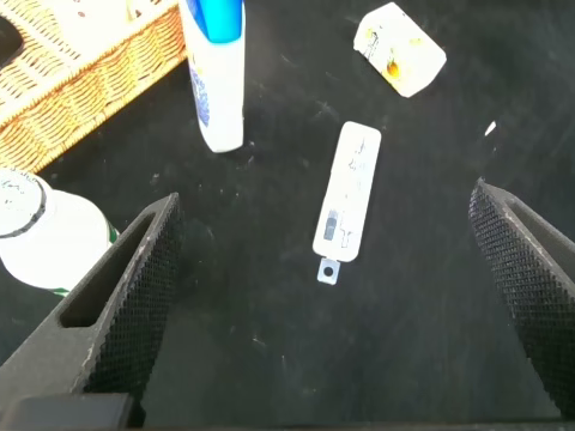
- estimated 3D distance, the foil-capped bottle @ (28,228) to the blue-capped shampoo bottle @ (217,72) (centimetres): 14
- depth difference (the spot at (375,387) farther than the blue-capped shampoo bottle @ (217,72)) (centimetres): 4
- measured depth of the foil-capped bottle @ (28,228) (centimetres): 16
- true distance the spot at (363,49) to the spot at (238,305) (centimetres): 28
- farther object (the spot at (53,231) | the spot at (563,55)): spot at (563,55)
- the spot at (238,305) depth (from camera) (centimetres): 29
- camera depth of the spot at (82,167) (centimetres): 32
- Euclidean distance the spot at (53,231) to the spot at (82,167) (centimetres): 17
